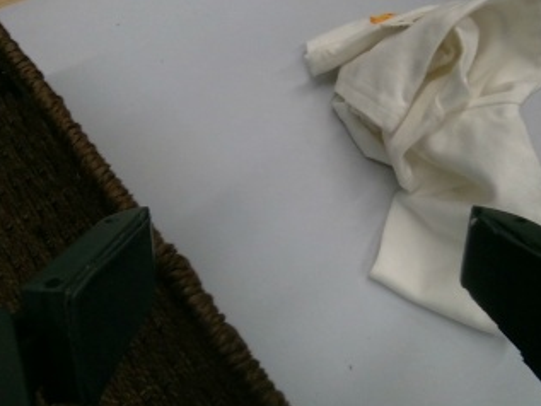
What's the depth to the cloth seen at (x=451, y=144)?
0.218 metres

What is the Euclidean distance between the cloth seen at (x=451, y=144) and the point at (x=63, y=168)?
0.245 metres

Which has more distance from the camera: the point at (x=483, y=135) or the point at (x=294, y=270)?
the point at (x=294, y=270)

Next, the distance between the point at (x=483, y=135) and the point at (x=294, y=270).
0.135 metres

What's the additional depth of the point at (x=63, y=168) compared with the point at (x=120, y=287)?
0.169 metres

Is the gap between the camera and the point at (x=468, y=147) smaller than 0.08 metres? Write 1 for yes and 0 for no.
0

